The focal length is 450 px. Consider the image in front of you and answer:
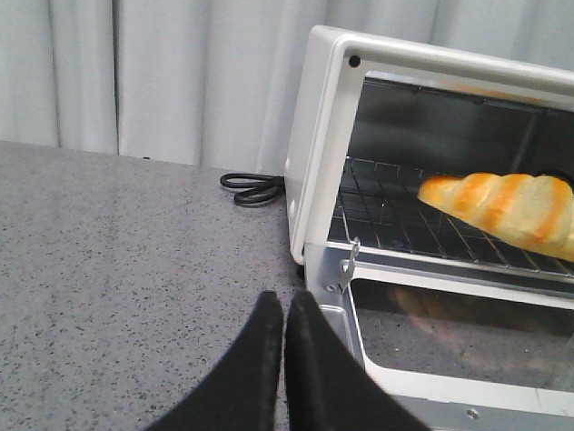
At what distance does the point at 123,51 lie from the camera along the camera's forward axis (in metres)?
0.541

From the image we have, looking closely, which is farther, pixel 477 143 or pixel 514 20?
pixel 514 20

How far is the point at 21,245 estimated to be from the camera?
15.03 inches

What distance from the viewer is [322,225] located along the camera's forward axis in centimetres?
36.3

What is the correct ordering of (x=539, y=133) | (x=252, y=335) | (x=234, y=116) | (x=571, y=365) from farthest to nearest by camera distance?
(x=234, y=116) > (x=539, y=133) > (x=571, y=365) > (x=252, y=335)

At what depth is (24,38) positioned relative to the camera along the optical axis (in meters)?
0.528

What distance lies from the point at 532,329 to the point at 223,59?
1.477ft

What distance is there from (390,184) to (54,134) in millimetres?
438

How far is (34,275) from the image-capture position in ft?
1.142

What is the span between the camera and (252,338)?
88 millimetres

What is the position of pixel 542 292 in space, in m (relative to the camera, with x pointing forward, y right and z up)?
(0.370, 0.208, -0.062)

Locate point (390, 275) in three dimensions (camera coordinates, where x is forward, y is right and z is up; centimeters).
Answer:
(35.1, 8.0, -4.6)

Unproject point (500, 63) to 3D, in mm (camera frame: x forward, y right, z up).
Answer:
(302, 145, 103)

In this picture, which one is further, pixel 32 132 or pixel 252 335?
pixel 32 132

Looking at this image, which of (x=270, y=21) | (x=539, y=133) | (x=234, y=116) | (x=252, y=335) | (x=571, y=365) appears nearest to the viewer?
(x=252, y=335)

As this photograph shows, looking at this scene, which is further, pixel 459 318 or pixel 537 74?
pixel 459 318

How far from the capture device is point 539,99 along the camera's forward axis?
0.324 meters

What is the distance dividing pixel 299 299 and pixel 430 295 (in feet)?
1.075

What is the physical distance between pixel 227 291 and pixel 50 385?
140 mm

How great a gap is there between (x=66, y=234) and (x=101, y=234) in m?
0.029

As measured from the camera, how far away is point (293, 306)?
101mm

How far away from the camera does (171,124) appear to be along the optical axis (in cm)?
58.8

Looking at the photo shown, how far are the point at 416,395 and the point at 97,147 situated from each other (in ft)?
1.678
